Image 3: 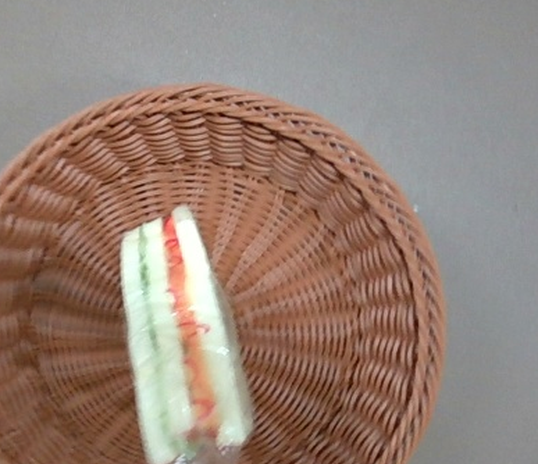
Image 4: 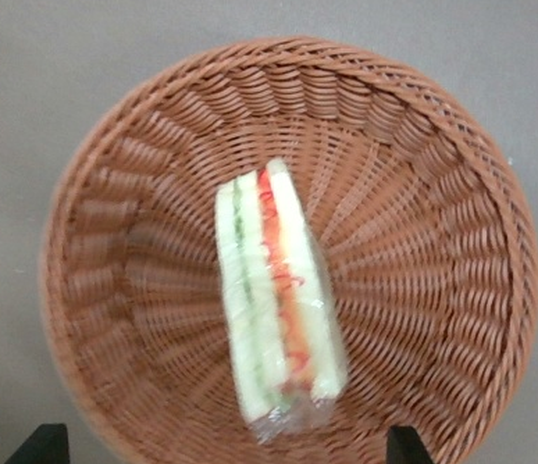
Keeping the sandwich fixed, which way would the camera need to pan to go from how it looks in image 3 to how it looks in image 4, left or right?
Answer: Left.
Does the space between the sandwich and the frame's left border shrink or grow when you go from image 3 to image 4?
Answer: Grow.
